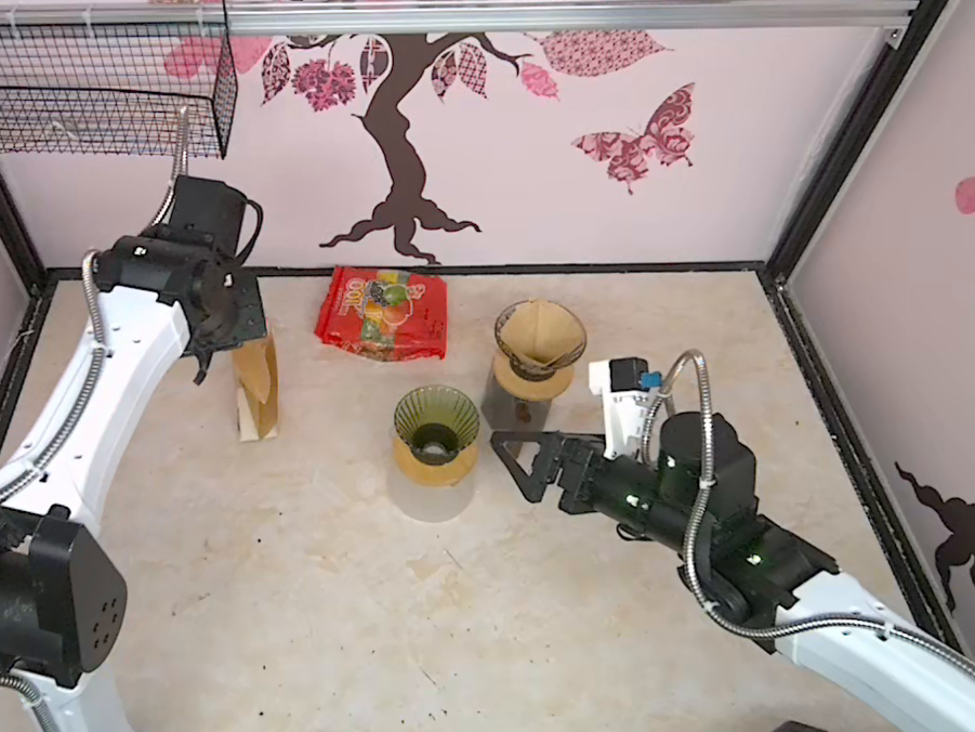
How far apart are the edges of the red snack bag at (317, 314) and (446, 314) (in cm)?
18.6
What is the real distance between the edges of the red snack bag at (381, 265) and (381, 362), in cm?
15.4
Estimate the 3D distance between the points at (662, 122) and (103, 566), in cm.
95.3
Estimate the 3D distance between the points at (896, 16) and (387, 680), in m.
0.987
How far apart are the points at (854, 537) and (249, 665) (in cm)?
73.7
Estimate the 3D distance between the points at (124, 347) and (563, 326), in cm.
58.4
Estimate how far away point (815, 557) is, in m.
0.589
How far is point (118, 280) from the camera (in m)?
0.577
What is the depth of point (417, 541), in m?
0.944
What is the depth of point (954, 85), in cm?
92.7
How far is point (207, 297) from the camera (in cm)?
61.7
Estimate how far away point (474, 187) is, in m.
1.185
